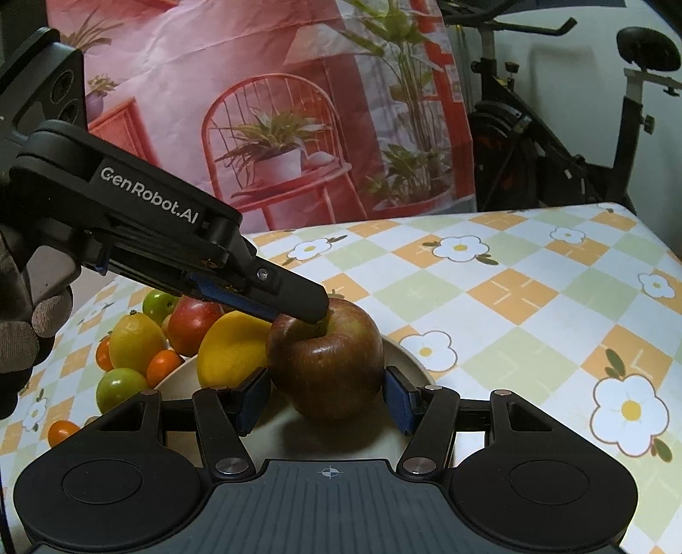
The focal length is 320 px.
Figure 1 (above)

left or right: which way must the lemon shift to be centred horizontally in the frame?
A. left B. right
B
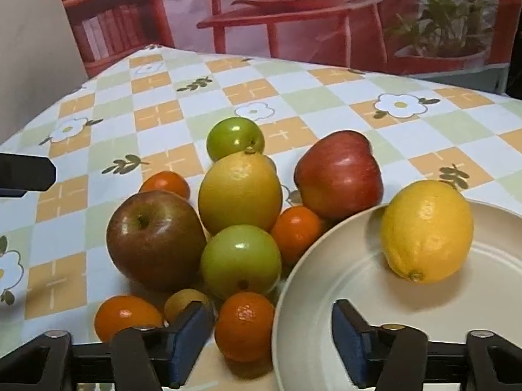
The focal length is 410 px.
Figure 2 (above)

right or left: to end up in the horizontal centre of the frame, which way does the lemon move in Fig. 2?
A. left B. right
A
